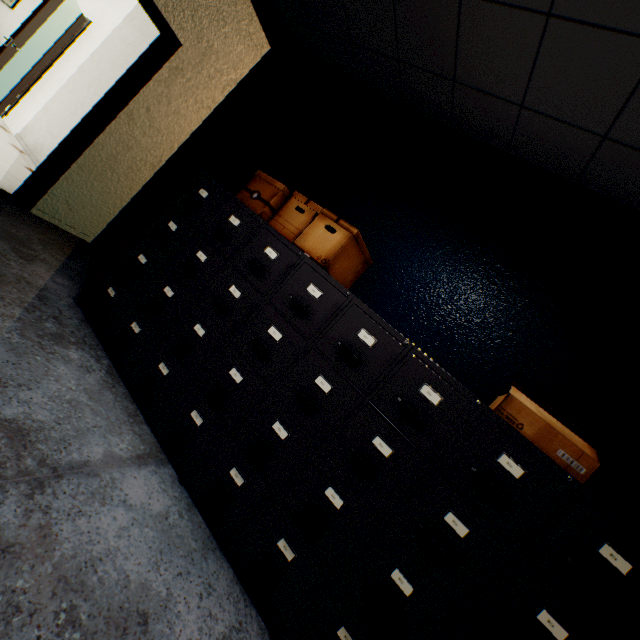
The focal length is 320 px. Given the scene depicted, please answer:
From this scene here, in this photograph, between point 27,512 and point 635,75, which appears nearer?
point 27,512

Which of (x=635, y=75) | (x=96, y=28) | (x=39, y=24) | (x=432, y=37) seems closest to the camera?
(x=635, y=75)

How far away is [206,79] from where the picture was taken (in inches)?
131

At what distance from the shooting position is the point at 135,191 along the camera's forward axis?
355cm

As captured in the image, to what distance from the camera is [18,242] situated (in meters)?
2.41

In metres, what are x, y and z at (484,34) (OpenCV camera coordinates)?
(0.94, -1.63, 1.82)

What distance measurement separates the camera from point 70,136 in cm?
301

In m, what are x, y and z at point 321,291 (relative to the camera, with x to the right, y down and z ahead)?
(0.01, -0.16, 1.75)

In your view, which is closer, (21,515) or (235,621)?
(21,515)

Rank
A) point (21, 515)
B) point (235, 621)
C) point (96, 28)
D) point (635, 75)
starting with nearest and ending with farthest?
1. point (21, 515)
2. point (235, 621)
3. point (635, 75)
4. point (96, 28)

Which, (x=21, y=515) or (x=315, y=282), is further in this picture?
(x=315, y=282)

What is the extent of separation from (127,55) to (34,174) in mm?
2786

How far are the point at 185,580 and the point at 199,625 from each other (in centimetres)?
16

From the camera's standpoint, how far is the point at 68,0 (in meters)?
5.71

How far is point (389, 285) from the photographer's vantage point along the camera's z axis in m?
2.36

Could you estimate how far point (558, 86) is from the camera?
1757mm

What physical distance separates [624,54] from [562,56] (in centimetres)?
27

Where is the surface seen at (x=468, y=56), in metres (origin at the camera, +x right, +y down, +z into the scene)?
(0.92, -1.64, 1.99)

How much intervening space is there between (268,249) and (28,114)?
5.85 meters

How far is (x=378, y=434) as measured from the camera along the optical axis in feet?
4.76

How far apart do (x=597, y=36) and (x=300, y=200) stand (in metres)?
1.63

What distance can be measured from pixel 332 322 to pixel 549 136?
184 cm

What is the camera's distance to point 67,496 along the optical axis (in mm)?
1195
